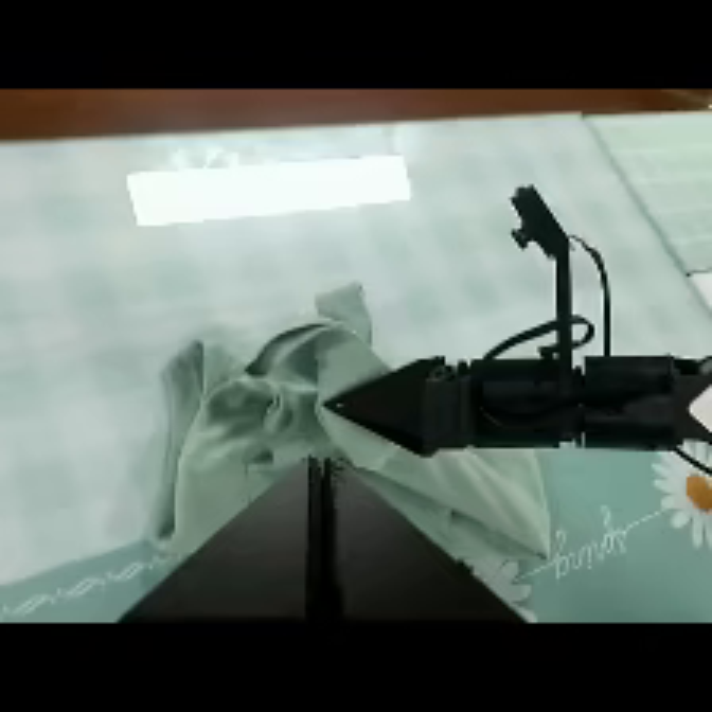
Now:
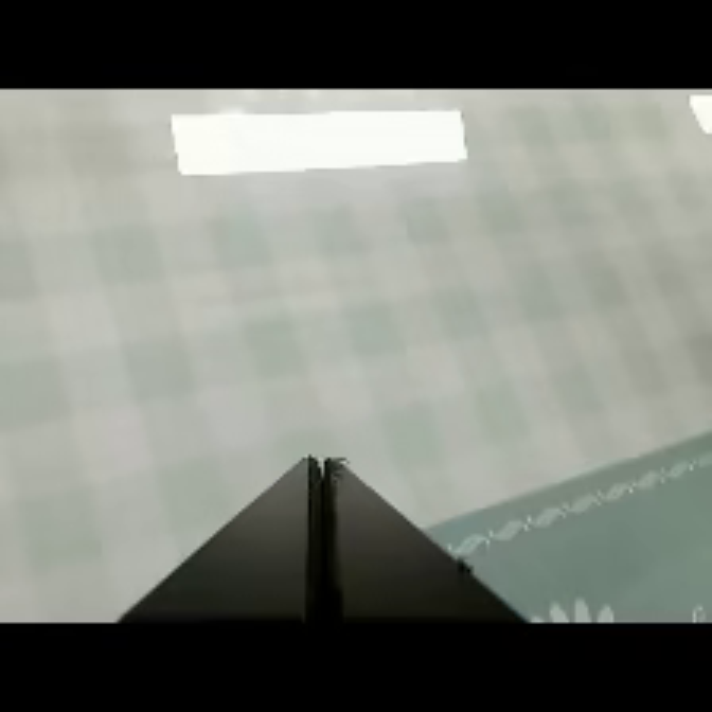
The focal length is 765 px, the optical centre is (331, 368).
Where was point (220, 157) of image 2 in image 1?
[168, 207]
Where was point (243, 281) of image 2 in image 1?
[189, 302]
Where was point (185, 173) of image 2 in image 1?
[140, 223]
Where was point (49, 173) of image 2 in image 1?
[33, 226]
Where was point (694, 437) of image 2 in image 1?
hidden
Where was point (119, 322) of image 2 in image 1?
[92, 337]
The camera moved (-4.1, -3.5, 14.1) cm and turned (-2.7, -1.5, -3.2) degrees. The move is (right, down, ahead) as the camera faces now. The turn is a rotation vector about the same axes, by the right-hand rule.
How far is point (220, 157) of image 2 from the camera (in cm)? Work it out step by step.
In image 1: (168, 207)
Lens distortion: small
Without the rotation = (168, 207) rotated by (2.7, 1.5, 3.2) degrees = (197, 161)
Shift in x = 197 − 220 = -23 px
Pixels from centre = 197 − 331 = -134 px
Depth = (focal length × move right − pixels from centre × move ahead) ÷ shift = (765 × (-4.1) − (-134) × 14.1) ÷ (-23) = (-3136.5 − (-1889.4)) ÷ (-23) = -1247.1 ÷ (-23) = 54.2 cm
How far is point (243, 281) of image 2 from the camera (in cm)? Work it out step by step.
In image 1: (189, 302)
Lens distortion: small
Without the rotation = (189, 302) rotated by (2.7, 1.5, 3.2) degrees = (214, 259)
Shift in x = 214 − 243 = -29 px
Pixels from centre = 214 − 331 = -117 px
Depth = (focal length × move right − pixels from centre × move ahead) ÷ shift = (765 × (-4.1) − (-117) × 14.1) ÷ (-29) = (-3136.5 − (-1649.7)) ÷ (-29) = -1486.8 ÷ (-29) = 51.3 cm
